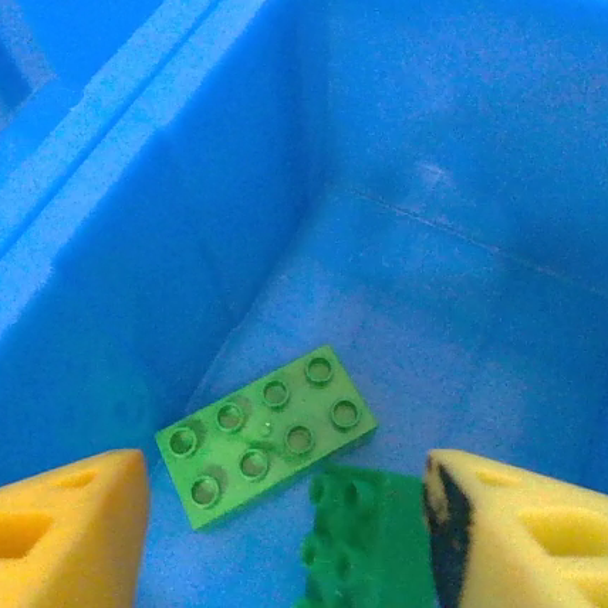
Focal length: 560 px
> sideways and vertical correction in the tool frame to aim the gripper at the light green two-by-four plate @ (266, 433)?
Left 0.5 cm, down 4.9 cm.
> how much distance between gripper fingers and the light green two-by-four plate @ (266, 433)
About 8.1 cm.
